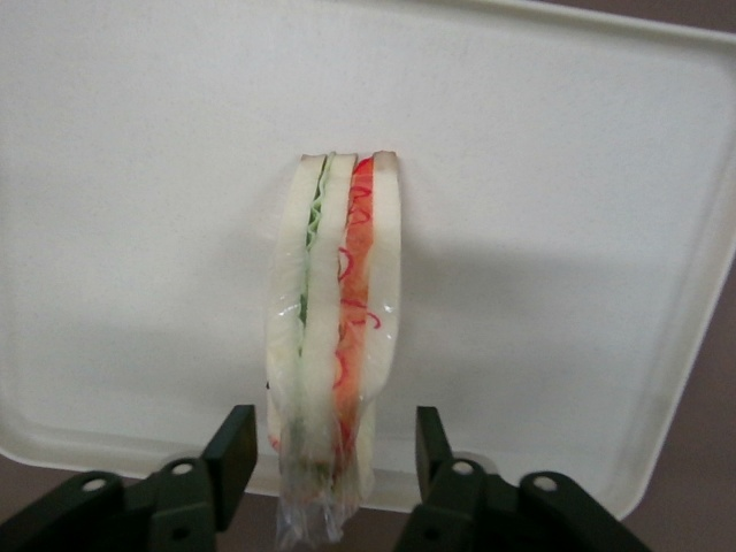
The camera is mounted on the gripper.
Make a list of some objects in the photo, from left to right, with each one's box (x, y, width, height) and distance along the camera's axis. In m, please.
white tray: [0, 0, 736, 516], 0.218 m
wrapped sandwich: [267, 152, 133, 398], 0.164 m

